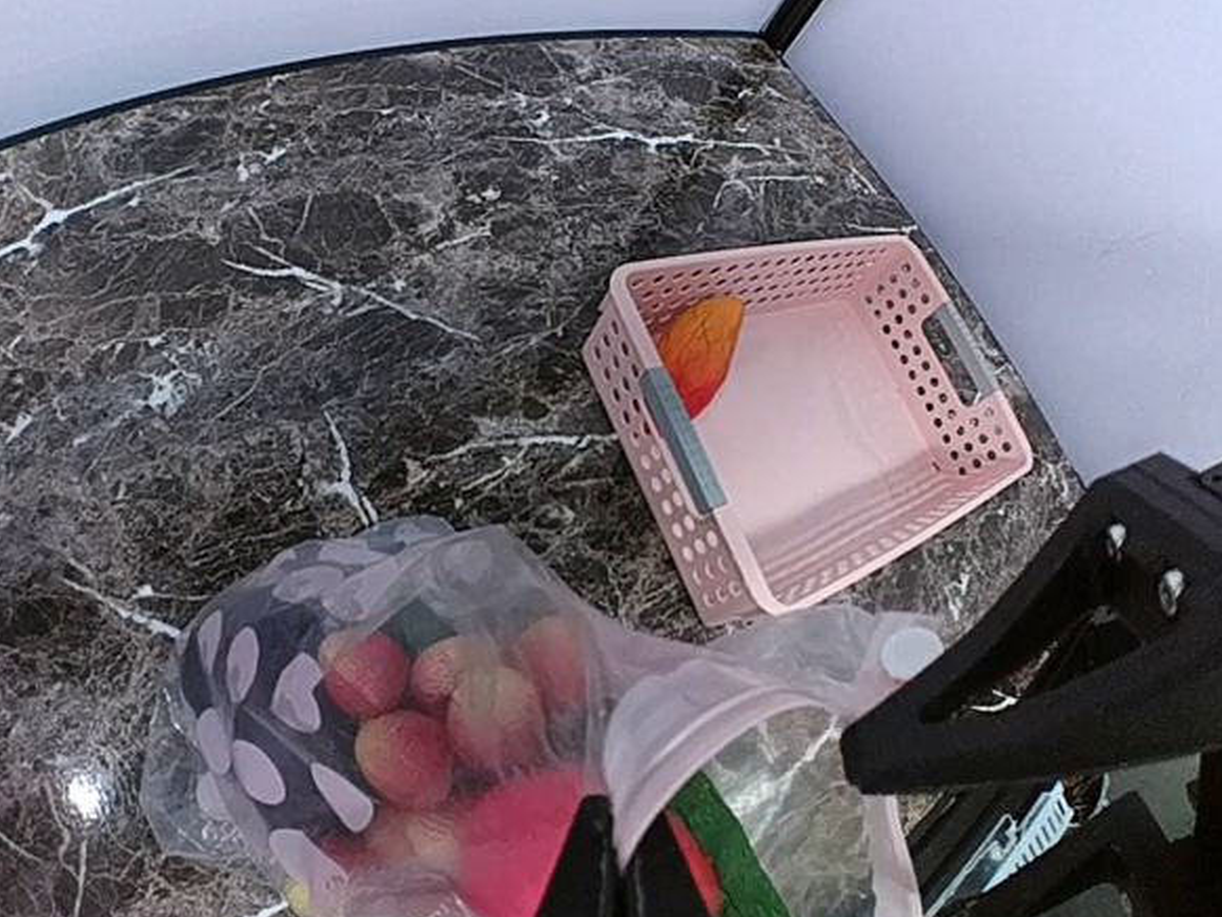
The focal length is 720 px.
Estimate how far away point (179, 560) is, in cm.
32.2
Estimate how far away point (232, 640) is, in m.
0.26
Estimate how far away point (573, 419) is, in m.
0.44
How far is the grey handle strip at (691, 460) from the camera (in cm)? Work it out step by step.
Actual span ≈ 7.8 cm
Edges: (649, 372), (714, 508)
Span in the image = √((714 − 649)² + (508 − 372)²) = 151 px
Depth = focal length × actual span / span in the image = 720 × 7.8 / 151 = 37.2 cm
